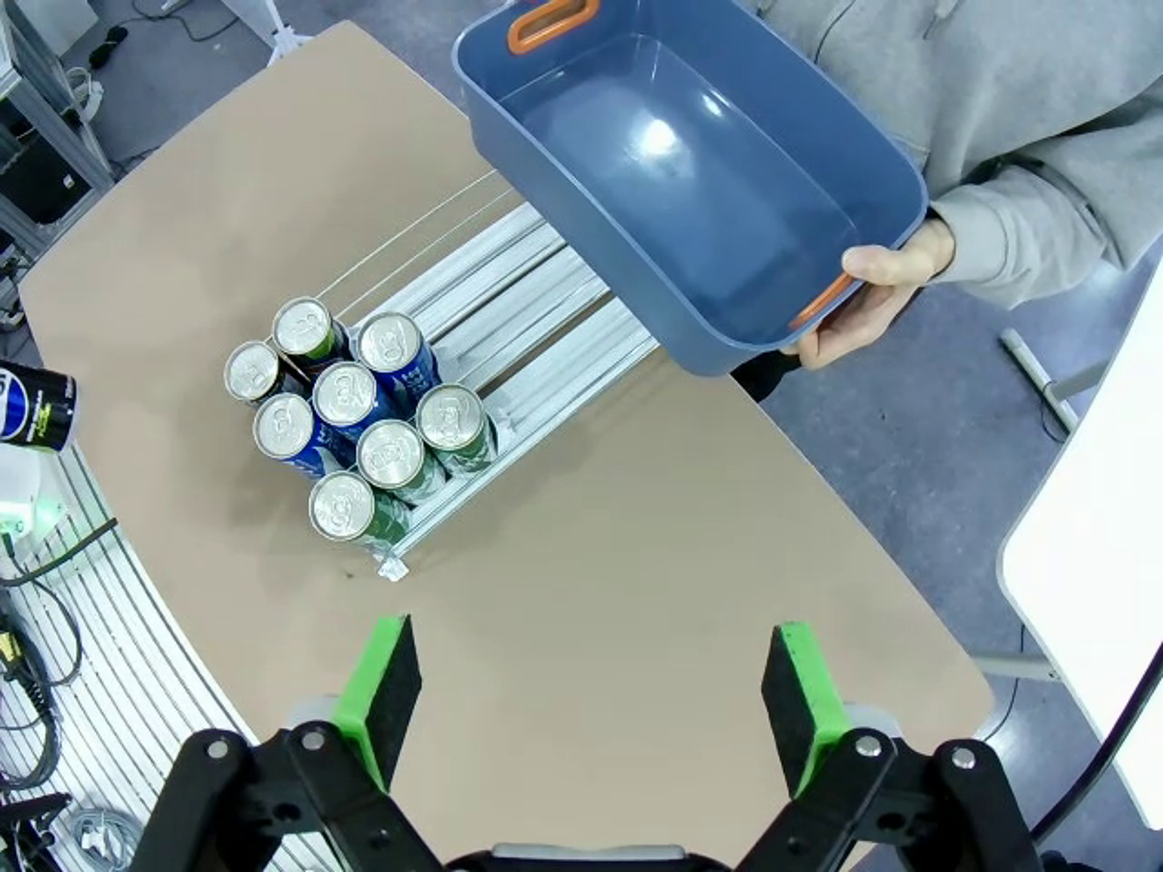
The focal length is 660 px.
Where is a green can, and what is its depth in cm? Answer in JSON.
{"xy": [455, 422], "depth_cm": 47.9}
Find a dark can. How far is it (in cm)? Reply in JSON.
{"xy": [39, 398], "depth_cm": 29.4}
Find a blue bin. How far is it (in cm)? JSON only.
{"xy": [680, 144], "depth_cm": 45.5}
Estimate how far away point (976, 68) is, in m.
0.350
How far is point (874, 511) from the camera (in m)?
1.551
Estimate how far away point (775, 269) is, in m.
0.443
